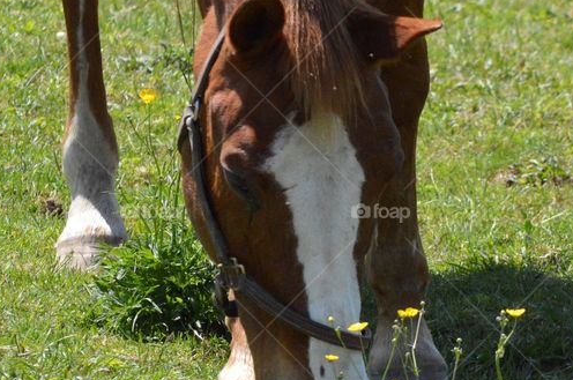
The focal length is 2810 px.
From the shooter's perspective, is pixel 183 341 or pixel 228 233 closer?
pixel 228 233

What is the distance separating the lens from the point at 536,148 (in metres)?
14.5

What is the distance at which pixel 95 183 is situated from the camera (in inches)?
466

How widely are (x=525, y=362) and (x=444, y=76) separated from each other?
5424 mm

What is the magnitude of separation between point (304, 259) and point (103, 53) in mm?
7946

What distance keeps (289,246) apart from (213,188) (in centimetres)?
53

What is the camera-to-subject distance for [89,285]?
421 inches

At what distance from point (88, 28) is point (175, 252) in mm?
2353

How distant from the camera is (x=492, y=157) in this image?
46.9ft

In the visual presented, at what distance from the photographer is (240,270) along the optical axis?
25.9 ft

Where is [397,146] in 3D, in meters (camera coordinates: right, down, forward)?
(0.30, -0.12, 7.65)

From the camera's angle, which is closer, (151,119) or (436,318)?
(436,318)

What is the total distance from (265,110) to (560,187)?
6528 millimetres

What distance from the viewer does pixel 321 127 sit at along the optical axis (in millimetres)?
7379

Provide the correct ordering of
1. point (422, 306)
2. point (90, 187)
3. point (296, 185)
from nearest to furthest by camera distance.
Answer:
point (296, 185) → point (422, 306) → point (90, 187)

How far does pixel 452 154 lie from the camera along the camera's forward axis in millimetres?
14425

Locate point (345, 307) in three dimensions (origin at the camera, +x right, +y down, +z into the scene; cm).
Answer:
(16, 32, 755)

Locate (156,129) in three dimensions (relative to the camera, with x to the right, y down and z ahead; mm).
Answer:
(-642, -296, 13926)

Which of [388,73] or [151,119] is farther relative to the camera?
[151,119]

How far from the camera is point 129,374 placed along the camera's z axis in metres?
9.27

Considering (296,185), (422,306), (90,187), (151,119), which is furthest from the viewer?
(151,119)

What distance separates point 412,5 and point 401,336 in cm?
130

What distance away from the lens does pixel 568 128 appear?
15114mm
